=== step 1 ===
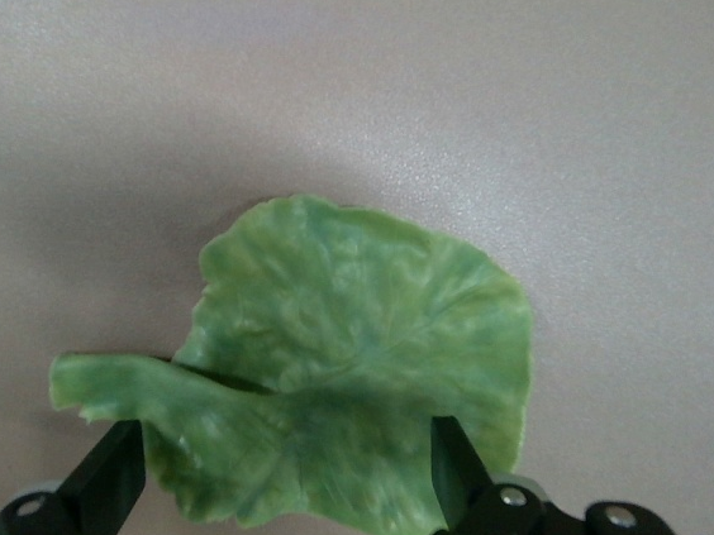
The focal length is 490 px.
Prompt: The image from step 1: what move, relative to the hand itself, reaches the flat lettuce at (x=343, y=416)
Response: Right by 1.8 centimeters, up by 0.9 centimeters, back by 1.2 centimeters

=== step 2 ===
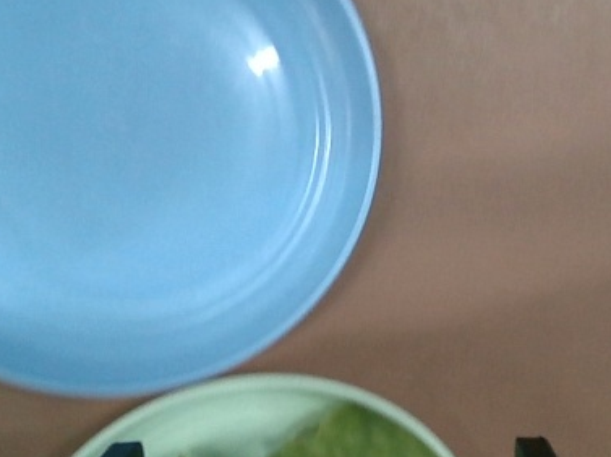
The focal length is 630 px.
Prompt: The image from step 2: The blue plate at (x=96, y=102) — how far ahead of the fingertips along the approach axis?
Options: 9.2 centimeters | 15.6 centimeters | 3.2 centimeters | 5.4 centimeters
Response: 9.2 centimeters

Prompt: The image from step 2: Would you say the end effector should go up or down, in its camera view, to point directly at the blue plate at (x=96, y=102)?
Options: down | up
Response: up

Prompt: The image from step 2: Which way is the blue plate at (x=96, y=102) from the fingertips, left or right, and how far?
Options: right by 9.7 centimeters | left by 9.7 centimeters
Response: left by 9.7 centimeters

